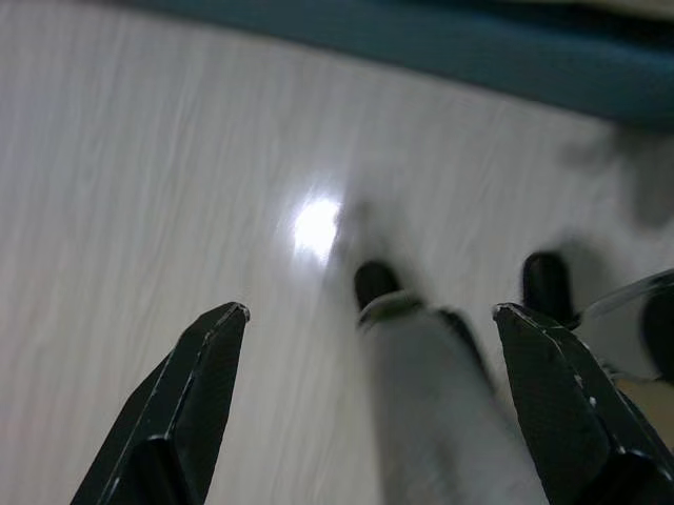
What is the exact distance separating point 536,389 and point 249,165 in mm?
610

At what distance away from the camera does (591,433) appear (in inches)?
2.75

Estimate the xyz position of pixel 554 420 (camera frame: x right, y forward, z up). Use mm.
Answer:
(41, 82, -32)

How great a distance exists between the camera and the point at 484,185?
0.632m

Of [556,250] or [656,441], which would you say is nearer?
[656,441]

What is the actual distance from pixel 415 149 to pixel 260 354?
0.388m

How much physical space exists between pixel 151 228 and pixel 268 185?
19.5cm

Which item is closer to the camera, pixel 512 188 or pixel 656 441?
pixel 656 441

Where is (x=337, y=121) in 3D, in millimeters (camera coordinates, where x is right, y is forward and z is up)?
(-4, 641, 194)

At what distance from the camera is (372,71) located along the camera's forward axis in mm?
633

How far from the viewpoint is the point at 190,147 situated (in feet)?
2.146

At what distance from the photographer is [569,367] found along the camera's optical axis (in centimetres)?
7.8

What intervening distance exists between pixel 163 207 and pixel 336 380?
376mm

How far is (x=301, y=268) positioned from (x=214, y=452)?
56.8 centimetres

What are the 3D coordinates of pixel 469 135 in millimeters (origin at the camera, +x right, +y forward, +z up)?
(190, 631, 171)

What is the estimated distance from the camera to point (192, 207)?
0.658 meters

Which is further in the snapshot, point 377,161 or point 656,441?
point 377,161

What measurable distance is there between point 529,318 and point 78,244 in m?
0.736

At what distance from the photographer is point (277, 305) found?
0.657 m

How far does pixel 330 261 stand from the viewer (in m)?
0.653

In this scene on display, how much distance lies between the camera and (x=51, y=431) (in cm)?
69.0
